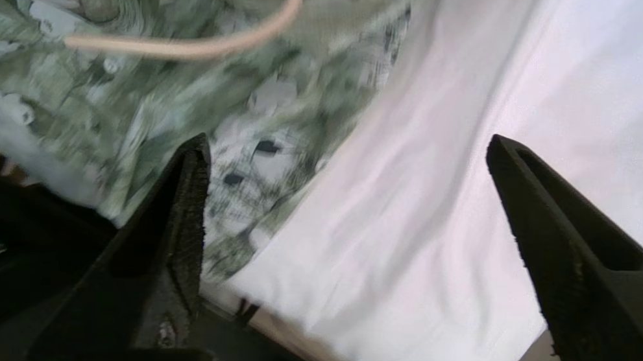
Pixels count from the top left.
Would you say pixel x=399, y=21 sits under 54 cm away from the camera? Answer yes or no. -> yes
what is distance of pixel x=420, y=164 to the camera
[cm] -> 33.7 cm from the camera.
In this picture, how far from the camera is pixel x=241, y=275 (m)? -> Roughly 0.403 m from the viewpoint.
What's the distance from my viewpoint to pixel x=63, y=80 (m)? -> 0.352 m from the camera.
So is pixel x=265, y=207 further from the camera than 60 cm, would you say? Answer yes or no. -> no
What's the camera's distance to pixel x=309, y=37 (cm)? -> Roughly 31.7 cm.
